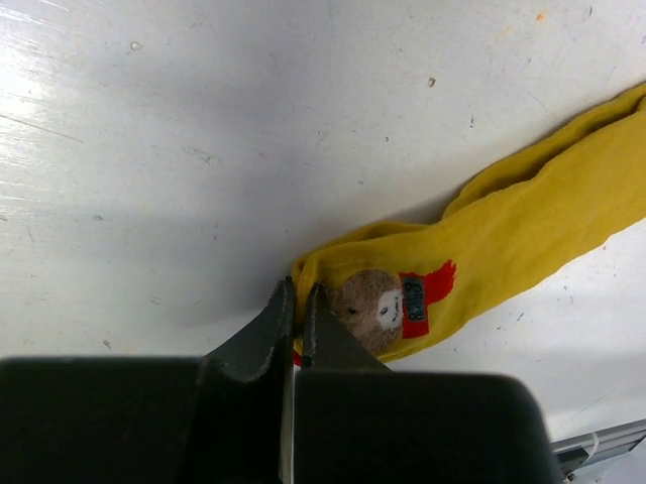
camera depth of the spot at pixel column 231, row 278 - 14.3 centimetres
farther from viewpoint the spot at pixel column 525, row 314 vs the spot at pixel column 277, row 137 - The spot at pixel column 525, row 314
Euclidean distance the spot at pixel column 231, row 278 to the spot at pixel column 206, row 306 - 1.5 centimetres
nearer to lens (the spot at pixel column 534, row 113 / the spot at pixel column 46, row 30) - The spot at pixel column 46, row 30
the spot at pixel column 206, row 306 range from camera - 14.6 centimetres
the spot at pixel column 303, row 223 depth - 14.1 centimetres
